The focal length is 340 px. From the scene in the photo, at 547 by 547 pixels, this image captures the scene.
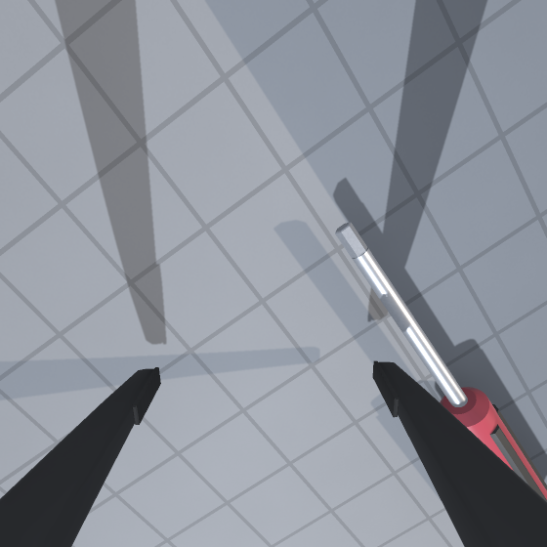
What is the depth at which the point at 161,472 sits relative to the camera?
5.32 inches

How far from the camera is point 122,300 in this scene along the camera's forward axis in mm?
116

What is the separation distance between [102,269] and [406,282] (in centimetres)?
10.4

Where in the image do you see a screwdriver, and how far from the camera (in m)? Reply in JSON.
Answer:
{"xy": [457, 400], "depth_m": 0.120}

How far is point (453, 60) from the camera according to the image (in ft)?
0.338

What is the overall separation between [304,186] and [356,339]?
58 mm

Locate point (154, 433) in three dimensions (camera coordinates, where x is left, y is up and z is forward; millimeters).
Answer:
(45, -61, 130)

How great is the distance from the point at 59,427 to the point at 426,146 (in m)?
0.162

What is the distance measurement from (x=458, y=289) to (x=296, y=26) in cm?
10.0

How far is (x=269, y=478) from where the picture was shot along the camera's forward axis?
13.9 cm

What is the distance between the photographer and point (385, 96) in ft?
0.342

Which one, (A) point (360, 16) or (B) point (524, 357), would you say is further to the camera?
(B) point (524, 357)

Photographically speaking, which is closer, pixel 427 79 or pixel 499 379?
pixel 427 79

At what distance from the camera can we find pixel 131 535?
0.467 ft

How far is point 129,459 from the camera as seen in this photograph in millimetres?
132

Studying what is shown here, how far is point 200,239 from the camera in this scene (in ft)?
0.368

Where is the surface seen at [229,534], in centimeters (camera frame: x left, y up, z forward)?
(1.9, -11.1, 14.6)

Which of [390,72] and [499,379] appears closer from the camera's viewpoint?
[390,72]
